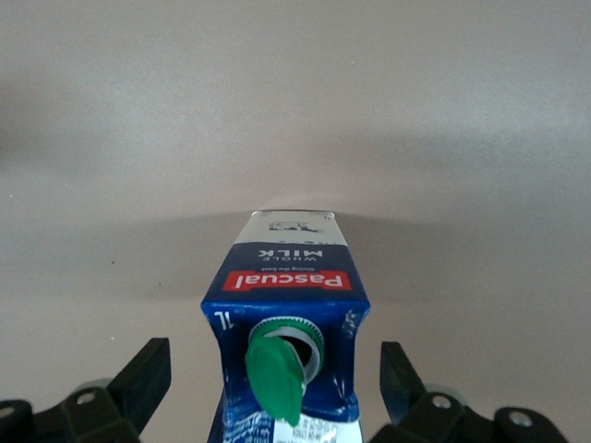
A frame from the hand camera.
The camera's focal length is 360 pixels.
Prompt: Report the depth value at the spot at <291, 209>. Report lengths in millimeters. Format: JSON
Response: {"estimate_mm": 329}

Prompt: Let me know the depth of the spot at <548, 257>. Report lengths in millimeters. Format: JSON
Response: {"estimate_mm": 344}

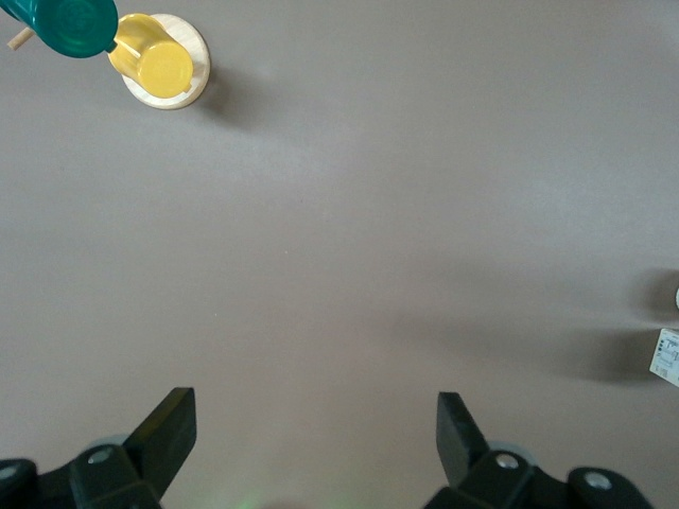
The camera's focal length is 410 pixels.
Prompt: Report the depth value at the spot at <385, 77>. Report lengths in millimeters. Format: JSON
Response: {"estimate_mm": 592}

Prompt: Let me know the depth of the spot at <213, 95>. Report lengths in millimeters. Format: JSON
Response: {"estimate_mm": 609}

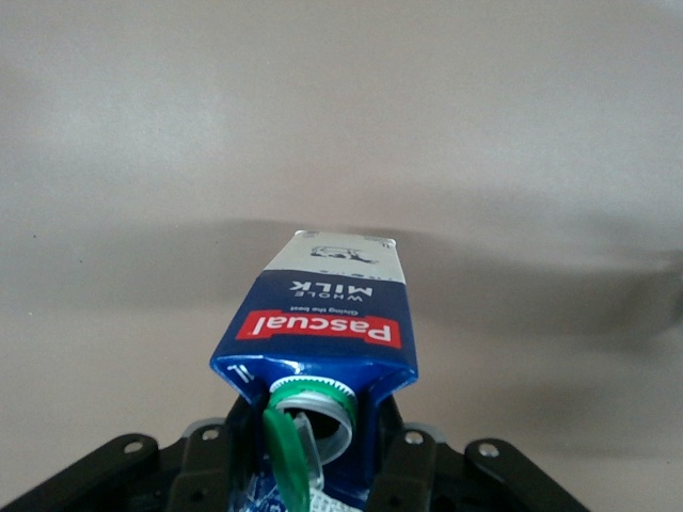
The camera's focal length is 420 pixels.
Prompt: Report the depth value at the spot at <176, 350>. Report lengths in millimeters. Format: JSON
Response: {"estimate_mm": 438}

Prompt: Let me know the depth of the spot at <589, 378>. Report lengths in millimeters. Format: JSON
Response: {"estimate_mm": 468}

